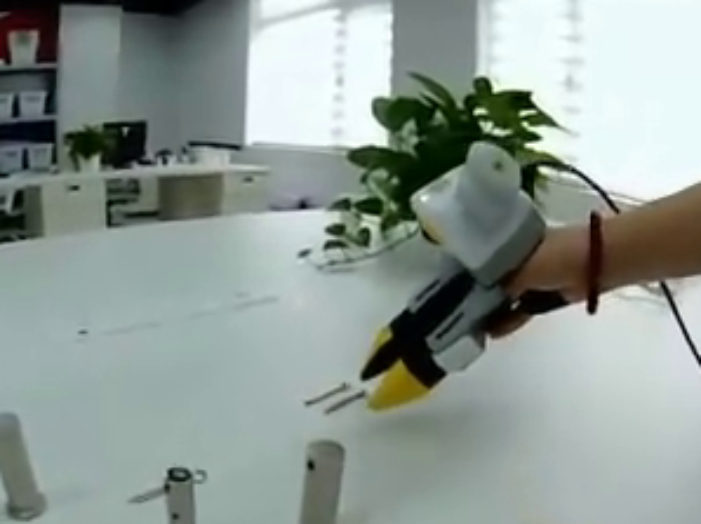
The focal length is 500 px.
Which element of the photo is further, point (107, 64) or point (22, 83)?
point (107, 64)

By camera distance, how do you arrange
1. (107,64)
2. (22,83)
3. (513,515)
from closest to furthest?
(513,515), (22,83), (107,64)

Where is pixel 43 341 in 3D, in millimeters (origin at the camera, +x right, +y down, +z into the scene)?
(-321, 79, 449)

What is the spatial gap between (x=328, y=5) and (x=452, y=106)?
10.607 feet

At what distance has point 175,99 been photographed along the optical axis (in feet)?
17.881

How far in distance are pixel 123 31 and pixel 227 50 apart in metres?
1.425

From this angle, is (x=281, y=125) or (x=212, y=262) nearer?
(x=212, y=262)

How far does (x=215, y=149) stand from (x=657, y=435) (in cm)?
399.2

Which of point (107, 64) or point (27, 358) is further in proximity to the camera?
point (107, 64)

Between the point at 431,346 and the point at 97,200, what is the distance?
9.767 feet

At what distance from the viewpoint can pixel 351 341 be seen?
54.3 cm

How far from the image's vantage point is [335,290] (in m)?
0.719

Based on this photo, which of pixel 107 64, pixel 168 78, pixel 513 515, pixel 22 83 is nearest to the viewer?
pixel 513 515

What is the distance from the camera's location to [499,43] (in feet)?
8.590

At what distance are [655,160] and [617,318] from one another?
1.813 meters

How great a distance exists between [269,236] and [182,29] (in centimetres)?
525.5

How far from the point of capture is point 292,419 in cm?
37.3

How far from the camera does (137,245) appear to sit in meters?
0.907

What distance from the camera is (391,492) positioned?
0.300m

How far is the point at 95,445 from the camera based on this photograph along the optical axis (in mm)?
301

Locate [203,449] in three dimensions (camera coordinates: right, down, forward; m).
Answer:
(-0.100, 0.131, 0.318)

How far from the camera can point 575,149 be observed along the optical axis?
2.404 meters

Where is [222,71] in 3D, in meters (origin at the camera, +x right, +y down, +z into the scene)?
(-1.216, -1.971, 4.716)
